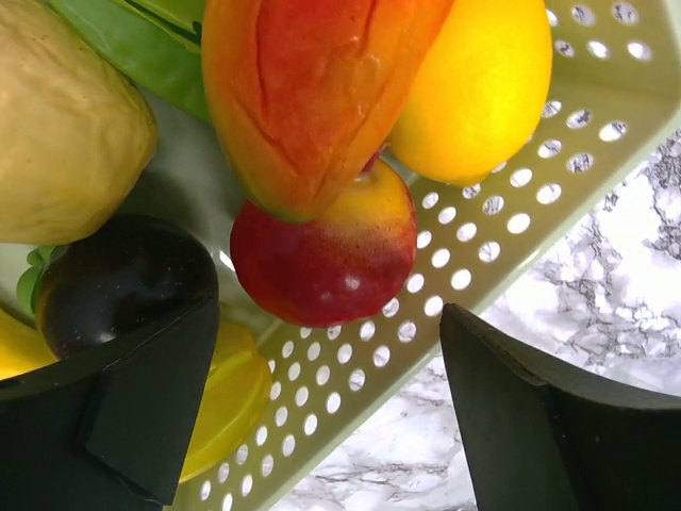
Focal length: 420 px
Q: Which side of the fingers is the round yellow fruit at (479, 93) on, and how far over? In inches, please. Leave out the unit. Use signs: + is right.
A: 1.9
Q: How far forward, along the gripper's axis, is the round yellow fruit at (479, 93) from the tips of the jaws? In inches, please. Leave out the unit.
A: 1.7
